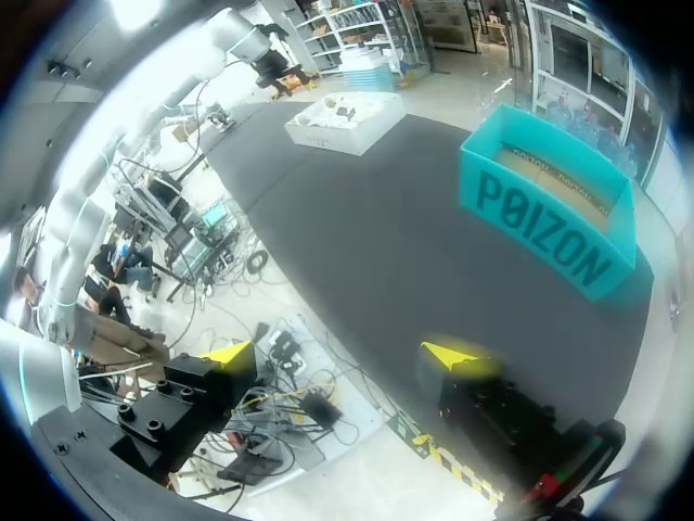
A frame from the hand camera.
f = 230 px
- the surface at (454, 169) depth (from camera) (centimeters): 51.1
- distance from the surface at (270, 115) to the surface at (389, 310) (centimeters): 145.3
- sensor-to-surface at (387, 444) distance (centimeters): 83.8
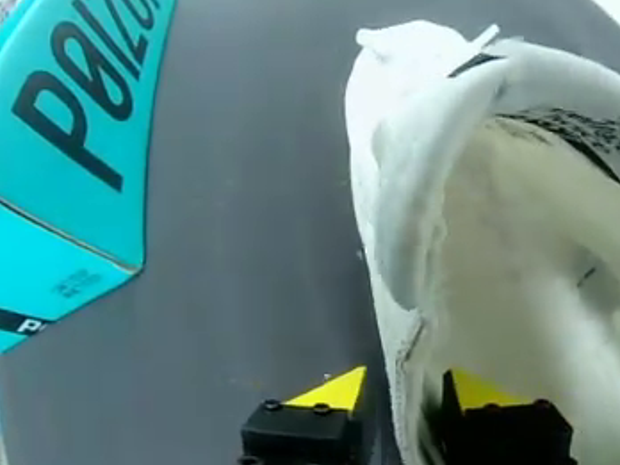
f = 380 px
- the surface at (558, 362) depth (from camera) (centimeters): 12.2
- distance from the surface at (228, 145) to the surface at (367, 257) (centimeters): 13.2
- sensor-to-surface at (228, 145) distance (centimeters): 25.5
